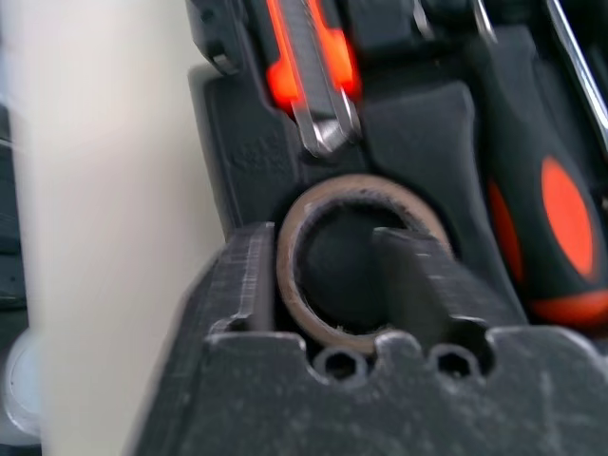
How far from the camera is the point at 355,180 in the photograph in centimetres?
9.6

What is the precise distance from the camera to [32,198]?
5.82 inches

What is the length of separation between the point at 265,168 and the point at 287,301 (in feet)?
0.138

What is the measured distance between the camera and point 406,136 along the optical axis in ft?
0.369

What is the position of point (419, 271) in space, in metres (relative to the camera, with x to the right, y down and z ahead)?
(0.022, 0.008, 0.069)

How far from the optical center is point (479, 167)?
11.2 cm

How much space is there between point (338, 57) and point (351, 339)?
3.43 inches

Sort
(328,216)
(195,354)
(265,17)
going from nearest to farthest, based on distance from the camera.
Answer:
(195,354) → (328,216) → (265,17)

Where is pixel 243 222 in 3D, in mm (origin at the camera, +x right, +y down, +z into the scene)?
(-16, -1, 107)

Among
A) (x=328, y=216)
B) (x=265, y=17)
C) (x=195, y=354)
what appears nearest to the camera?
(x=195, y=354)

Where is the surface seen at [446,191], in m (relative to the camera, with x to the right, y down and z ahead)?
(0.042, -0.011, 0.108)

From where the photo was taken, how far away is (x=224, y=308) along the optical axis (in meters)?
0.059

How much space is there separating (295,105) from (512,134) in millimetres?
65

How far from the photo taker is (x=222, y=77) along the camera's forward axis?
11.6cm

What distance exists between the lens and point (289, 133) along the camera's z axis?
113mm

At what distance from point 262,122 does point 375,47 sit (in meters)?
0.048

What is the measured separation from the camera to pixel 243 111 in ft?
0.375

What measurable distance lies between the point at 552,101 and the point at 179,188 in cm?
12.8

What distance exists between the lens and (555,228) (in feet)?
0.333

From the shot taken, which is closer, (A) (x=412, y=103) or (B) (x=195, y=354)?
(B) (x=195, y=354)

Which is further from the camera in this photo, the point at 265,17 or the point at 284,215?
the point at 265,17

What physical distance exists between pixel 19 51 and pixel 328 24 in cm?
13.9
